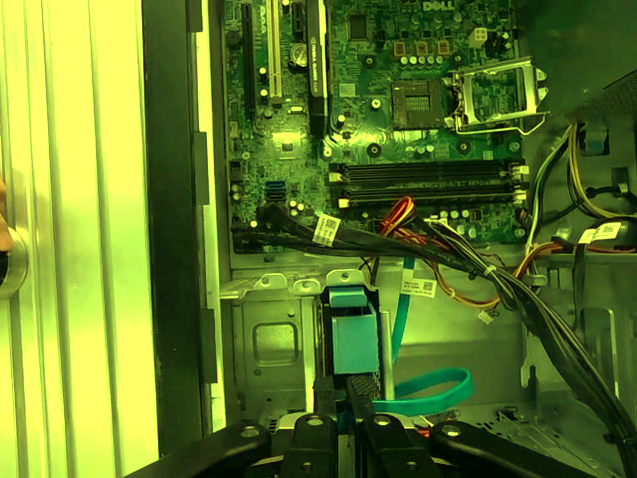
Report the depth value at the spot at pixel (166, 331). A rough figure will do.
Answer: 0.16 m
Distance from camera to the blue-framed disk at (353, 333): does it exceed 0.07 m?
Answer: yes
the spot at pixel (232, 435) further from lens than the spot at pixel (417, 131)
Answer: no
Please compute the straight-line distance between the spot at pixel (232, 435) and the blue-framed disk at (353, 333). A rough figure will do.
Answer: 0.09 m
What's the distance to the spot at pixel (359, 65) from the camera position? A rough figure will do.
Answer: 0.33 m
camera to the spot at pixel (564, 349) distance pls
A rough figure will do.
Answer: 0.22 m
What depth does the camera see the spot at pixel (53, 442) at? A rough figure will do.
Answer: 0.33 m
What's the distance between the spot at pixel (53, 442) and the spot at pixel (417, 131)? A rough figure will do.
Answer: 0.40 m
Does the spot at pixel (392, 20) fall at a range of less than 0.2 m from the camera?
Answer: no
